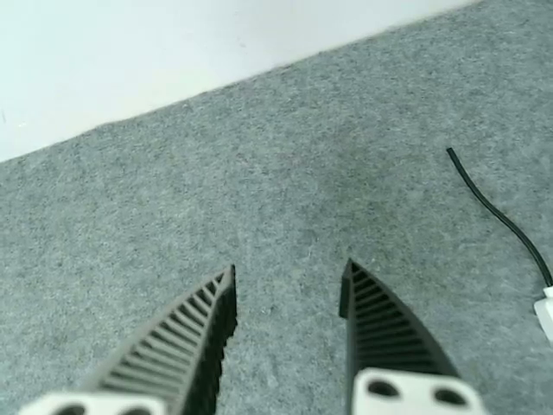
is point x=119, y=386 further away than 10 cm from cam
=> no
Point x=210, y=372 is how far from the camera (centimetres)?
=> about 9.1 cm
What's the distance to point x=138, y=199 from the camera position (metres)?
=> about 0.357 m
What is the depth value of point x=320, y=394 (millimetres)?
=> about 286 mm
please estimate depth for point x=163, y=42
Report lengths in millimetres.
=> about 327 mm
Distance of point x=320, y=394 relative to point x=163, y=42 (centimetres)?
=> about 30.5 cm
